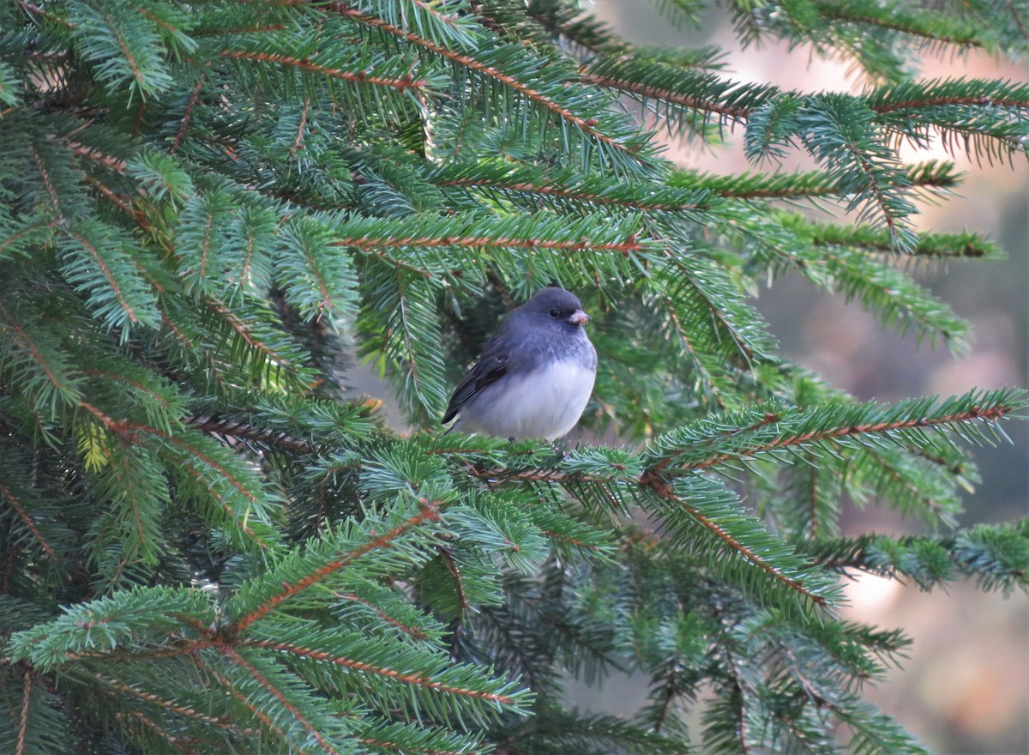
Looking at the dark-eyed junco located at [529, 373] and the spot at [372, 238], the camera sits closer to the spot at [372, 238].
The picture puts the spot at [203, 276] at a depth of 18 inches.
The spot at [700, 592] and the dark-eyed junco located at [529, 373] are 6 inches apart.
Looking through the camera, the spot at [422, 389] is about 23 inches away.
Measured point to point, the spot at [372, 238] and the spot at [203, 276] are 2 inches apart.
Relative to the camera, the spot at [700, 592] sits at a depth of 25 inches.
